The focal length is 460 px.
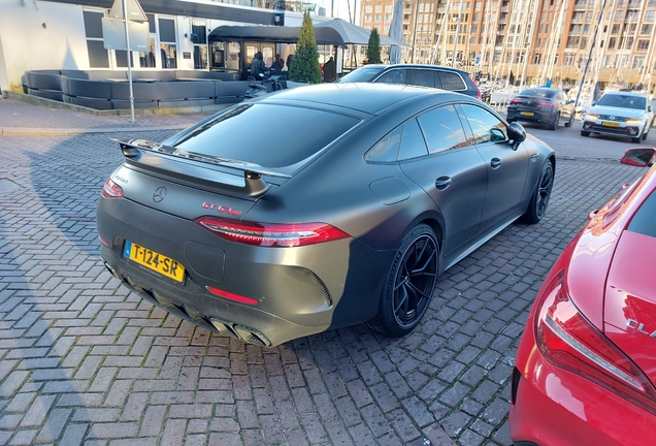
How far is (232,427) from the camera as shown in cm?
239

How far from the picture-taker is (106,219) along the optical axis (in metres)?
2.88

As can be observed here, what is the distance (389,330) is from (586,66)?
27041 mm

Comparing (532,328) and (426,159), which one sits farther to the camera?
(426,159)

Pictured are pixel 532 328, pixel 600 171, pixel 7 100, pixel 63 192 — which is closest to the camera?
pixel 532 328

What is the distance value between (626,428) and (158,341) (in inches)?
104

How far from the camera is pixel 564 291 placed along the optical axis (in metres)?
1.80

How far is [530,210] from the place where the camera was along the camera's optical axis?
216 inches

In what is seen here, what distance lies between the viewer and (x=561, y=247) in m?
5.03

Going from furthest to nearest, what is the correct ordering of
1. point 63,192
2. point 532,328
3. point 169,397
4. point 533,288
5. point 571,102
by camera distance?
point 571,102
point 63,192
point 533,288
point 169,397
point 532,328

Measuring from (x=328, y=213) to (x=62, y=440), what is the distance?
1.74m

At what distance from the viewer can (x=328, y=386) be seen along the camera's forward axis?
2748mm

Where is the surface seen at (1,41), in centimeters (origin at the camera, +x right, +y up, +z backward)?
(-1170, 649, -1642)

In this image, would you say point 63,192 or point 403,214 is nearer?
point 403,214

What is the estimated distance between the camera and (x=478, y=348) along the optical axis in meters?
3.15

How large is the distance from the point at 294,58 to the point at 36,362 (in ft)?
55.7

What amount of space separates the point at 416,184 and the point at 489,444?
158cm

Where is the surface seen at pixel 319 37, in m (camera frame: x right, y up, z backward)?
(-0.38, 8.02, -19.84)

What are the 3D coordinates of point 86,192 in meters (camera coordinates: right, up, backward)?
(-3.26, 0.41, -6.18)

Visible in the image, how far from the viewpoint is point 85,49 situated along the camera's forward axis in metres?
19.0

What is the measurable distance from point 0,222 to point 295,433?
14.6ft

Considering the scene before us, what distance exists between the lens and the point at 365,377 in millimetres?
2830

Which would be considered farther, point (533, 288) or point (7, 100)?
point (7, 100)
